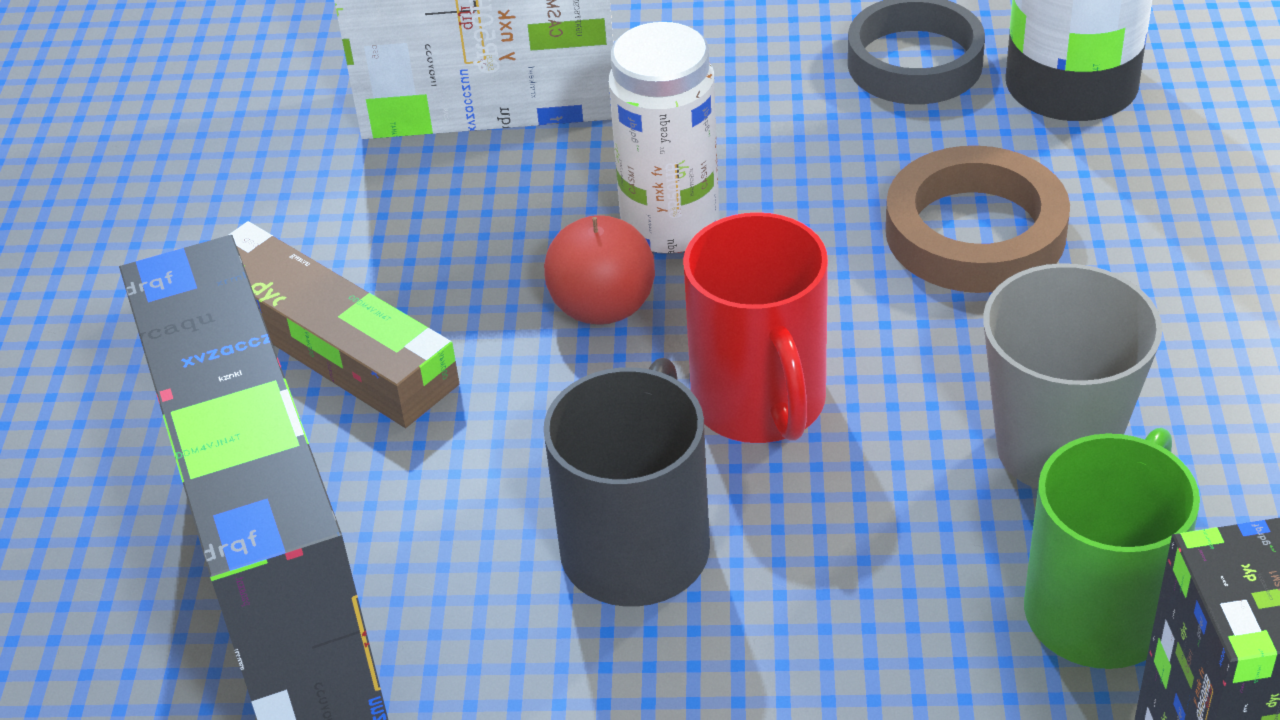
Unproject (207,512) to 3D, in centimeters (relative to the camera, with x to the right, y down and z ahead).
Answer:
(-19.1, 6.7, 87.2)

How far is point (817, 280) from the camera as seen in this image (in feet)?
3.429

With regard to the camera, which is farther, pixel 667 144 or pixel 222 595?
pixel 667 144

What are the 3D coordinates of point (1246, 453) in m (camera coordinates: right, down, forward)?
(0.331, 0.051, 1.079)

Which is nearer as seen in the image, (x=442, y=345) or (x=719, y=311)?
(x=719, y=311)

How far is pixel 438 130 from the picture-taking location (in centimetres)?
131.9

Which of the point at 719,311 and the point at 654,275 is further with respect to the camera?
the point at 654,275

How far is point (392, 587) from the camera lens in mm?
1046

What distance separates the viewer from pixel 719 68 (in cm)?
135.5

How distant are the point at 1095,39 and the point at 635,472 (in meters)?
0.429

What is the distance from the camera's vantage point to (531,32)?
1.268m

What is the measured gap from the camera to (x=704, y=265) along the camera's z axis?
1.093 meters

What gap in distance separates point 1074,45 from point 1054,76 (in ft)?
0.093

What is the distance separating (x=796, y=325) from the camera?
1049 mm

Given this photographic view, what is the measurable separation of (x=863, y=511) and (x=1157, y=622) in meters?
0.280

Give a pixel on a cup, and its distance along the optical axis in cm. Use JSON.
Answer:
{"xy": [1066, 344], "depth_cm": 108.1}

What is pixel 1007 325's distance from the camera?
106.0 cm

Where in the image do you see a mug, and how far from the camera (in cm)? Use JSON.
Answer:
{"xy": [1092, 579], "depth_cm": 93.9}

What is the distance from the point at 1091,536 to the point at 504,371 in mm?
351
